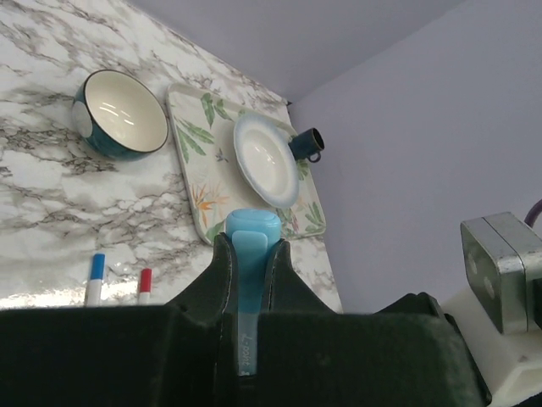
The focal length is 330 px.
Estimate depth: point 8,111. 14.1 in
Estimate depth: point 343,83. 36.8 in
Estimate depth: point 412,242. 31.0 in
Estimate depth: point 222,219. 22.6 in
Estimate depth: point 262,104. 33.6 in
